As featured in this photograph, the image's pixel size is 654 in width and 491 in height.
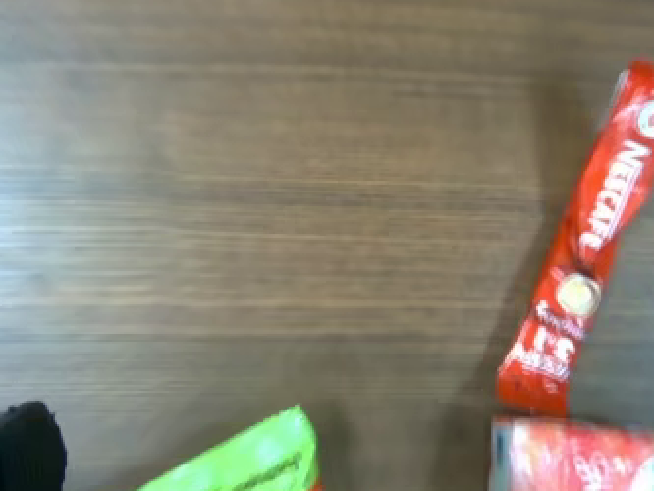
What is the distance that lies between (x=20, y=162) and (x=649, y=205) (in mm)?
264

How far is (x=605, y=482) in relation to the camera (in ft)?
0.774

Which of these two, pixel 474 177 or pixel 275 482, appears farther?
pixel 474 177

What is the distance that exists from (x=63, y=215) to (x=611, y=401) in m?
0.239

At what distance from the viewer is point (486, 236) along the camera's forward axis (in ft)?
0.879

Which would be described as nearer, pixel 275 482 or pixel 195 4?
pixel 275 482

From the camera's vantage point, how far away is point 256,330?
26.1cm

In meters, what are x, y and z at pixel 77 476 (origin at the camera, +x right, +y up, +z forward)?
(-0.093, -0.087, 0.254)

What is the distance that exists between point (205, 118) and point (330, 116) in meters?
0.051

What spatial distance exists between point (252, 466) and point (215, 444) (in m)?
0.034

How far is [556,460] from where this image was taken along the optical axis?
236 millimetres

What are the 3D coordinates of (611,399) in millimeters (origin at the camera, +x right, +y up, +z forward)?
(123, -67, 267)

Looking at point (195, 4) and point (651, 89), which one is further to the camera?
point (195, 4)

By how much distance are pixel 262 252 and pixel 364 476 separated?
0.324 feet

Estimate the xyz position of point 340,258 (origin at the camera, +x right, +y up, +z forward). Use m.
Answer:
(0.006, -0.005, 0.264)

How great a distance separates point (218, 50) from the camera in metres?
0.265

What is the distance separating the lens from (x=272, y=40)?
0.267 metres

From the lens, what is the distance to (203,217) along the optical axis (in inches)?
10.30

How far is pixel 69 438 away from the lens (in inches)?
10.03

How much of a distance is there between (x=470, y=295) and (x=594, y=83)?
112mm

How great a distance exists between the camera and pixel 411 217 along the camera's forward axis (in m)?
0.267
